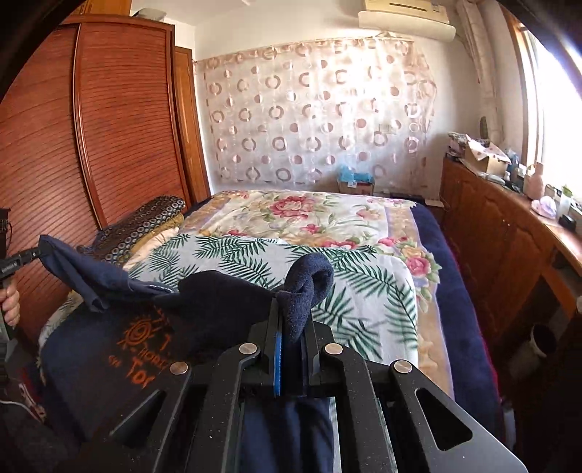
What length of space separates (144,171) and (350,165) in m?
1.649

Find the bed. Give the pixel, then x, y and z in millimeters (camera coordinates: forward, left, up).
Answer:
(364, 277), at (325, -110, -41)

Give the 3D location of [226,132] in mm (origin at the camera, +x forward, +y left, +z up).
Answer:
(2039, 640, 1178)

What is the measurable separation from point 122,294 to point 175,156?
1.361 m

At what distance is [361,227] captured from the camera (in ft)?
3.392

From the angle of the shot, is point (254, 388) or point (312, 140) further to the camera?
point (312, 140)

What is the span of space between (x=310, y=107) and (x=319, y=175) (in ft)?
2.127

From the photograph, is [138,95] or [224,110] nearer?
[138,95]

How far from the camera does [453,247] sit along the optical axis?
1475 mm

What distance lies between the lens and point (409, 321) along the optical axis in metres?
0.248

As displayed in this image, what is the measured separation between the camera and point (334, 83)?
1560 millimetres

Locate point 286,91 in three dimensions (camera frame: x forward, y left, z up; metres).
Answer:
(1.692, 0.033, 1.412)

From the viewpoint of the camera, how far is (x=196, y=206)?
55.80 inches

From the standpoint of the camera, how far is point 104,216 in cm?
80.5

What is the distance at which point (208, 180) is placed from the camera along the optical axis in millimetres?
2398

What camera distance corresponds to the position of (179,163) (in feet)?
4.208

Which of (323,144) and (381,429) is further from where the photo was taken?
(323,144)

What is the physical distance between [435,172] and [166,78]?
222.8 cm
